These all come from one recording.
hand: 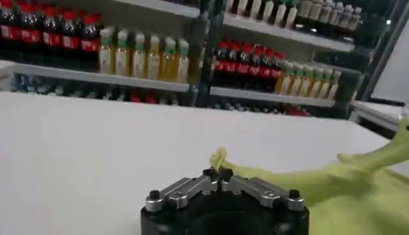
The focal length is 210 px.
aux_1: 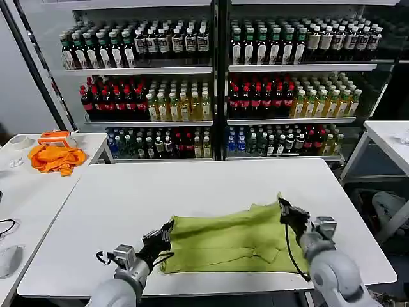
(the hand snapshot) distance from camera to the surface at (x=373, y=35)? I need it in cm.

I'd say 120.7 cm.

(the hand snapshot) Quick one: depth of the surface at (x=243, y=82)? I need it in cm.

120.9 cm or so.

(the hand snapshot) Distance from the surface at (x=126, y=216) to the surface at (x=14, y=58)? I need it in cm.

Best guess: 102.2 cm.

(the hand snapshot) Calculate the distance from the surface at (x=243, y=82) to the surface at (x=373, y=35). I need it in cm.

roughly 79.7 cm

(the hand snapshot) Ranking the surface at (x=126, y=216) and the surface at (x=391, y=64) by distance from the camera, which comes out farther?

Farther: the surface at (x=391, y=64)

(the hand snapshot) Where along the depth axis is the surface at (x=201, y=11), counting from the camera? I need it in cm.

96.3 cm from the camera.

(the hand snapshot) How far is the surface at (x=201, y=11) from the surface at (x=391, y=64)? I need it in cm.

Around 227.9 cm, point to point.

